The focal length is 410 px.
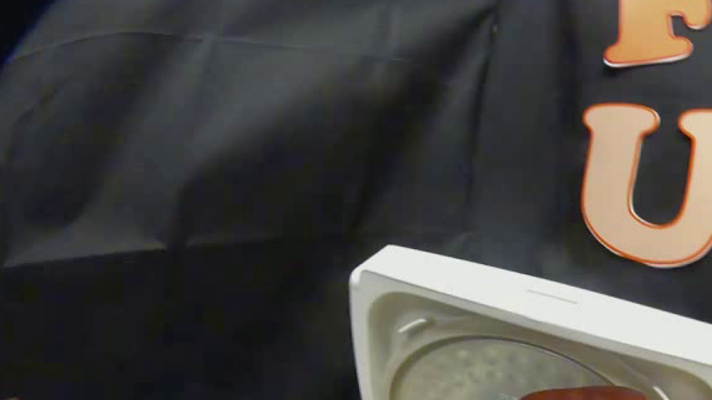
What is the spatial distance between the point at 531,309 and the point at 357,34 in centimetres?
91.4

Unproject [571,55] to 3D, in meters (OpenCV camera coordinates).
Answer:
(0.423, -0.387, 0.743)

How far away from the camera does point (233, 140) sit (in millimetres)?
782

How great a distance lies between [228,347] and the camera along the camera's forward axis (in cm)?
82.5

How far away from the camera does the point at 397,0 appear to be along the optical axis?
0.955 meters

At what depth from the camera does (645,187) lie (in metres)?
0.537

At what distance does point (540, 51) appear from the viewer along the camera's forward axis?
837 millimetres

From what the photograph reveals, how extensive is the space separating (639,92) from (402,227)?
66.9 cm

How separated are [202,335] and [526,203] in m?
0.777

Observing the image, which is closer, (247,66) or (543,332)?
(543,332)

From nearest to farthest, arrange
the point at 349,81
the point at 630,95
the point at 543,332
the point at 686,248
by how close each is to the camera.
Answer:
the point at 543,332
the point at 686,248
the point at 630,95
the point at 349,81

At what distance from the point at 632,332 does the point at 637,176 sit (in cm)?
56.7

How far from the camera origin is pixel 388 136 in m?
0.979

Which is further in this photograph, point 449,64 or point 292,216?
point 449,64

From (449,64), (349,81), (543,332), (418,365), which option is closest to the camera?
(543,332)

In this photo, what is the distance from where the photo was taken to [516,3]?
955 mm

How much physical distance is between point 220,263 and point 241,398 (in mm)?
376

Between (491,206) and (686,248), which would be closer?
(686,248)

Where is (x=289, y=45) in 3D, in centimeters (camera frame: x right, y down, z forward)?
(-17.9, -38.3, 82.5)

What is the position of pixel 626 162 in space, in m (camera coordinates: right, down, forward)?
(0.452, -0.095, 0.577)

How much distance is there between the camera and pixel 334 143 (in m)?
0.908

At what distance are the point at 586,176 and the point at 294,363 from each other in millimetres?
818

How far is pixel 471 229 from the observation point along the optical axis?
3.167 feet
